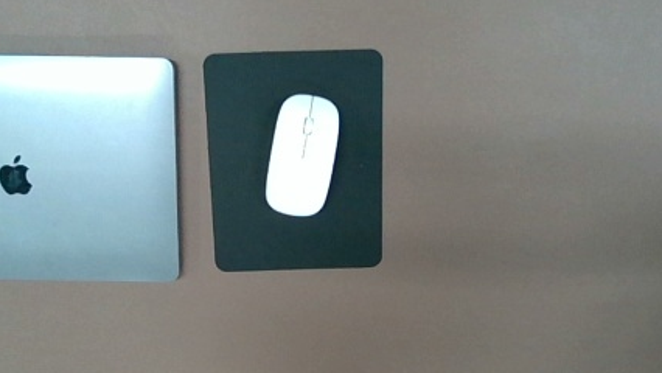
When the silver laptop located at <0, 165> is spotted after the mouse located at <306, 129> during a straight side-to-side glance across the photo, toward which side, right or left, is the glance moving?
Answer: left
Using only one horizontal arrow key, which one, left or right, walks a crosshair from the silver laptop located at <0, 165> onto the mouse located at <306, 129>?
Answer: right
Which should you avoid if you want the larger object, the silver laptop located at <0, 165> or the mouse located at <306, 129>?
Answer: the mouse
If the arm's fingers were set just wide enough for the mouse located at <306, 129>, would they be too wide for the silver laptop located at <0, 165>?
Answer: no
